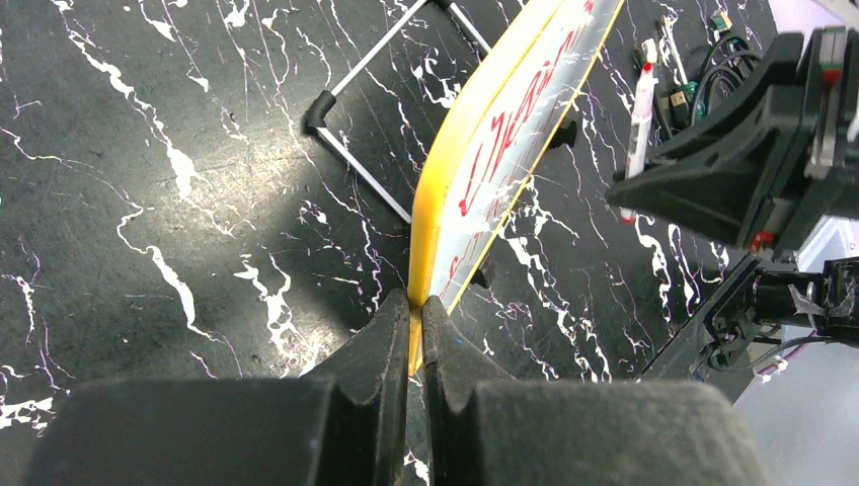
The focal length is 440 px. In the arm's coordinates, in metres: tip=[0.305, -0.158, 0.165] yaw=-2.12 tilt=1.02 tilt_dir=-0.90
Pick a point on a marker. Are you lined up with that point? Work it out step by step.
Marker: pixel (636, 164)
Where the gripper would land if lowered vertically: (306, 285)
Error right in the picture ≈ 0.171 m
Error up in the picture ≈ 0.074 m
Picture right, in the arm's axes = (cos(yaw), sin(yaw)) = (cos(-2.12), sin(-2.12)) = (-0.522, -0.853)
Picture up, in the arm's axes = (-sin(yaw), cos(yaw)) = (0.853, -0.522)
Move = error right × picture right + error up × picture up = 0.171 × (-0.522, -0.853) + 0.074 × (0.853, -0.522) = (-0.026, -0.184) m
New position = tip + move = (0.305, -0.158) + (-0.026, -0.184) = (0.279, -0.342) m
Length of the move = √((-0.026)² + (-0.184)²) = 0.186 m
Lined up (within 0.02 m)? 0.186 ≥ 0.02, so no
